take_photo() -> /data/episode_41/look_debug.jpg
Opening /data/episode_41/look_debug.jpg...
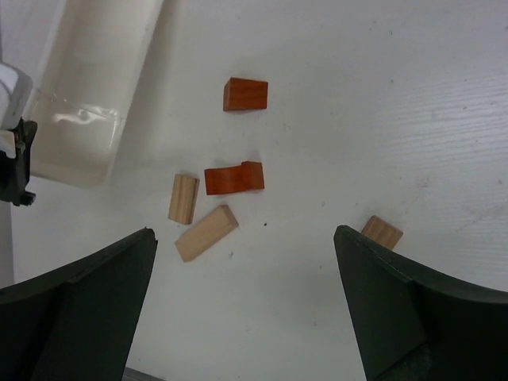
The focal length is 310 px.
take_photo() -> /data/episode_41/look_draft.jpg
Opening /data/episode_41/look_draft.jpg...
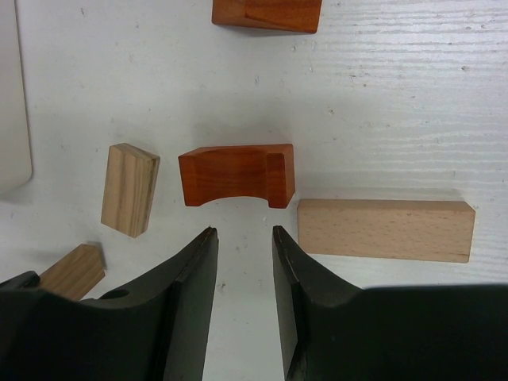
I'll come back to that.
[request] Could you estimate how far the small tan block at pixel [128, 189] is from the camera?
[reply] 207mm
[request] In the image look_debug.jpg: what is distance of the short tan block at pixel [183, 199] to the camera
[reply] 387mm
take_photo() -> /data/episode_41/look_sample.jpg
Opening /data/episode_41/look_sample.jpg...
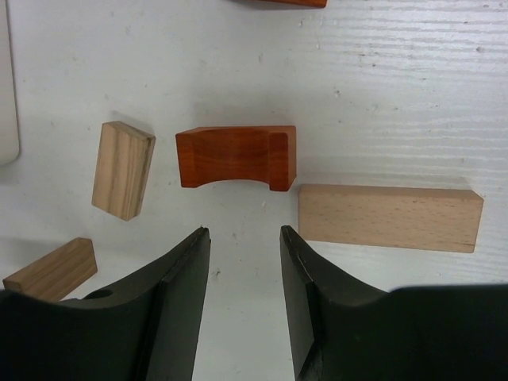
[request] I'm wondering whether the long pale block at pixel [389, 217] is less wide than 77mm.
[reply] Yes
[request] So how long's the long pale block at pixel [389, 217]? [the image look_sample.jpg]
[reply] 91mm
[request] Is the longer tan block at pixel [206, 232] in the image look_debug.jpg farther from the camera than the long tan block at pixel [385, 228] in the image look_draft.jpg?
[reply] Yes
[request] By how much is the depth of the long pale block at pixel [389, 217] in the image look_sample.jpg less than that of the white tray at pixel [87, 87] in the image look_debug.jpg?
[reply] 213mm
